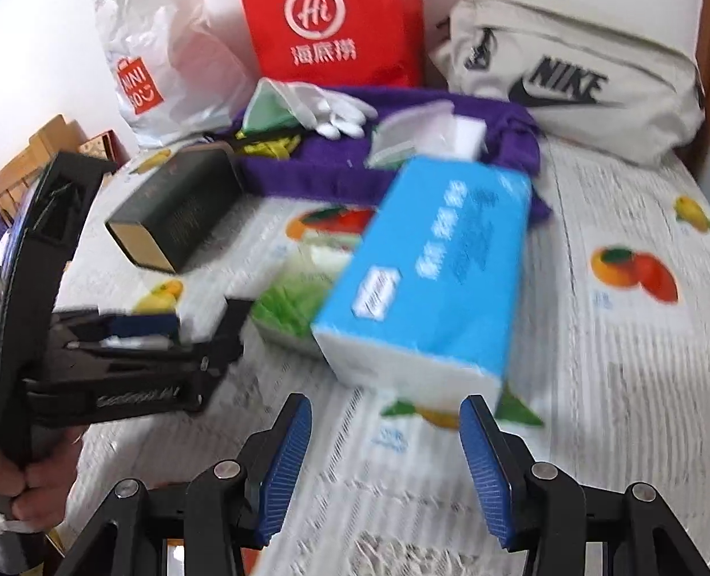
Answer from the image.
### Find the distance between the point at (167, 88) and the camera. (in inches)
16 in

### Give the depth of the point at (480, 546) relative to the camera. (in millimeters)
124 mm

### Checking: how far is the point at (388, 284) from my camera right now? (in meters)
0.16 m

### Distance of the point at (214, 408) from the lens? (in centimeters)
19 cm

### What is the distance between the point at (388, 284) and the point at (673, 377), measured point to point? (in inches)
8 in

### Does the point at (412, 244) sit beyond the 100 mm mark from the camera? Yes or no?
yes

